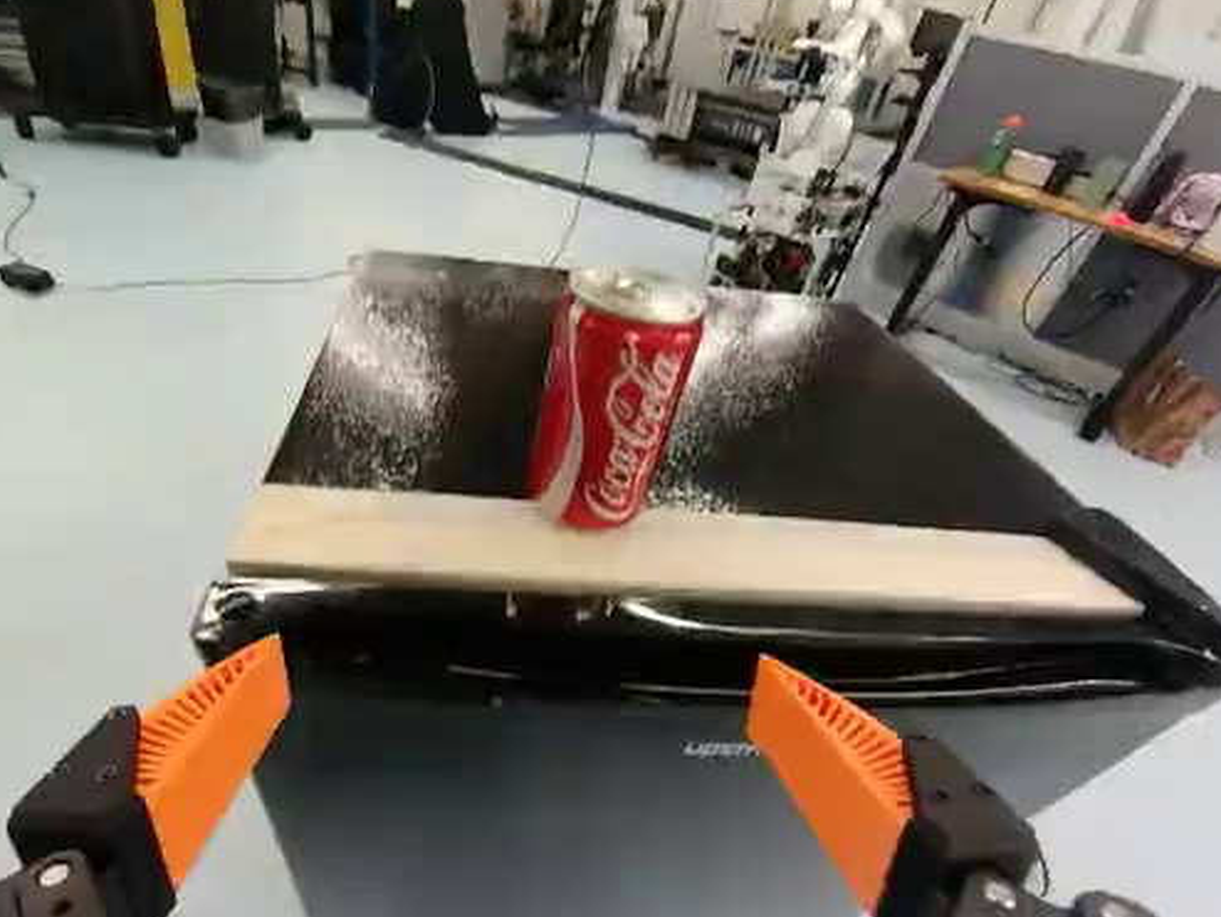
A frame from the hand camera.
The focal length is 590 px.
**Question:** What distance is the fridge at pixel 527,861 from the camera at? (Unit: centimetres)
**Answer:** 36 centimetres.

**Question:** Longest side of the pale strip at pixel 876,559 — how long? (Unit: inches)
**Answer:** It's 17 inches long.

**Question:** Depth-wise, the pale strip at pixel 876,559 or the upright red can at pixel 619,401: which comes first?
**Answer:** The upright red can sits closer.

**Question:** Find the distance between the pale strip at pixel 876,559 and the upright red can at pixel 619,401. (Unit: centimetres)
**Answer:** 16 centimetres or so.

